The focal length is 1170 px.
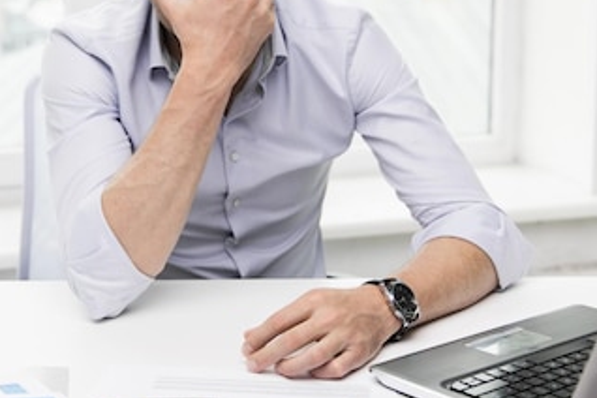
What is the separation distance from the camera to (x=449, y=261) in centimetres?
145

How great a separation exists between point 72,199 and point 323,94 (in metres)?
0.43

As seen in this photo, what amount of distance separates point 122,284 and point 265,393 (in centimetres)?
29

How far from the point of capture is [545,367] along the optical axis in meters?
1.20

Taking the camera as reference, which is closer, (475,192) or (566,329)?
(566,329)

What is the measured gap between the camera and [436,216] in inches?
63.6

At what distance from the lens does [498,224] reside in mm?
1545

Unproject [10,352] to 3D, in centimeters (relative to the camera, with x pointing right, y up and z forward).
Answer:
(-32, -17, 128)

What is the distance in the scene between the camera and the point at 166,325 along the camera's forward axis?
4.48ft

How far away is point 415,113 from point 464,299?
362 mm

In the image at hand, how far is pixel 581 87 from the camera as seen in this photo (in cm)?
264

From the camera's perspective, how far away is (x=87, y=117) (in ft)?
5.24

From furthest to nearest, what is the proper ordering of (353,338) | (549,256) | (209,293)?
1. (549,256)
2. (209,293)
3. (353,338)

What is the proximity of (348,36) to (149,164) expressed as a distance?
429mm

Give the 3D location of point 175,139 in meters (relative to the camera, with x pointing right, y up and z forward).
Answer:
(-0.16, 0.08, 1.48)

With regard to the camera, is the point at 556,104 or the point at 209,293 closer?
the point at 209,293

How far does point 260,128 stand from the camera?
171cm

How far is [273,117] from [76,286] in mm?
448

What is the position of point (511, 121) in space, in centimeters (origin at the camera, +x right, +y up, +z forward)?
(51, 19, 284)

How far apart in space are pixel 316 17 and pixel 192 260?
409 millimetres

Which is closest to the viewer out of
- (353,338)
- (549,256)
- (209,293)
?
(353,338)

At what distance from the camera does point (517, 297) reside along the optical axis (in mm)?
1482
